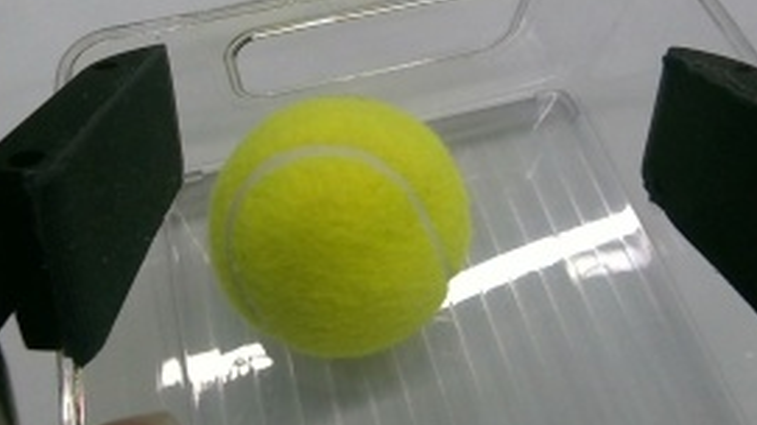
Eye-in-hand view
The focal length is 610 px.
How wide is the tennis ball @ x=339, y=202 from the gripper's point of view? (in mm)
About 58 mm, judging by the image.
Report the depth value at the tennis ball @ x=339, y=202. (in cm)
About 12.7 cm.
